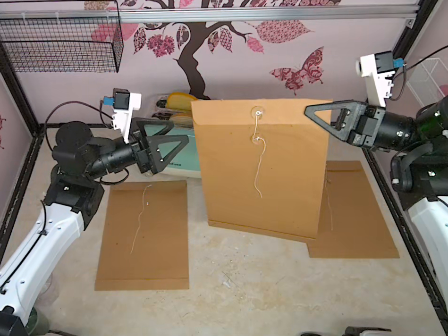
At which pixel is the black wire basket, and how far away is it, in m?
(86, 35), 0.951 m
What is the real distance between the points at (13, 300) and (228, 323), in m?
0.553
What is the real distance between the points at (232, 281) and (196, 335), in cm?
16.0
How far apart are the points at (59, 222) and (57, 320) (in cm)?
44.0
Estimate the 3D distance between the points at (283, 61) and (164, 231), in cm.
64.3
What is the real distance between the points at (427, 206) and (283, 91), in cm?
75.3
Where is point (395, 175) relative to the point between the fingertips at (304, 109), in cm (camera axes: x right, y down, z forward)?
12.5, 10.7, -4.1
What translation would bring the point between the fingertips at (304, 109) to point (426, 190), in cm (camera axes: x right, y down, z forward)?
14.3, 12.7, -8.0
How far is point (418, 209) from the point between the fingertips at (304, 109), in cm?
21.9
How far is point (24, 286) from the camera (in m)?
0.442
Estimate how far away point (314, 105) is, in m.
0.555
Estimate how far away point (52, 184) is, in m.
0.595
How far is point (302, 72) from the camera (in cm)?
112.4
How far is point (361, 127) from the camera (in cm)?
54.5
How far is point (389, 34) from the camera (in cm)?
101.1
